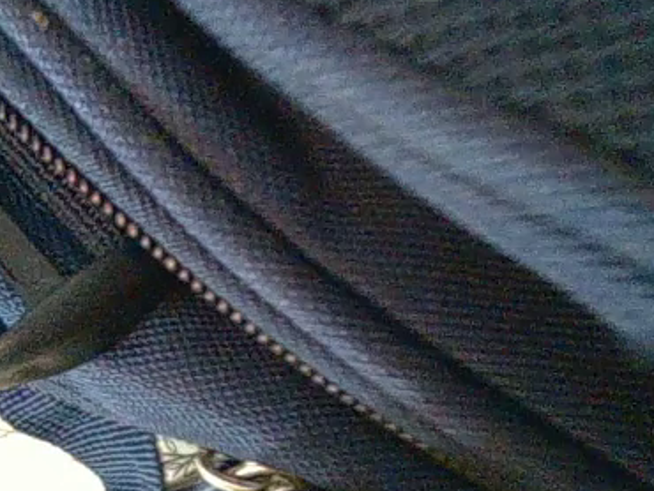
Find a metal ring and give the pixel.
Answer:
[235, 477]

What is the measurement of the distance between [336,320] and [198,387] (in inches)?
0.76

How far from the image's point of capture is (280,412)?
70 mm

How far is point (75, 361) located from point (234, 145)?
2.9cm

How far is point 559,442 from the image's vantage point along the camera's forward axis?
0.061m

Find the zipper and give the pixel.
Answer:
[105, 212]

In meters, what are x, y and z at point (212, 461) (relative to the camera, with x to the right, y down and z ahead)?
(-0.016, 0.030, 0.094)

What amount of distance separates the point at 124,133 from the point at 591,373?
4.5cm

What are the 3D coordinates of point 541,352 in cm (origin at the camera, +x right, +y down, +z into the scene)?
(1.8, 0.9, 5.8)

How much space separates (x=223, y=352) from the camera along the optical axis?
0.231ft

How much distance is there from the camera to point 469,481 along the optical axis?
0.067 m

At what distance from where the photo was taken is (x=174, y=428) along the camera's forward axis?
7.5 cm

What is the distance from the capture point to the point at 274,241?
2.36 inches

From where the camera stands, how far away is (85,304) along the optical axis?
0.220 ft

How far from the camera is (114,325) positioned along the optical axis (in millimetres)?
69
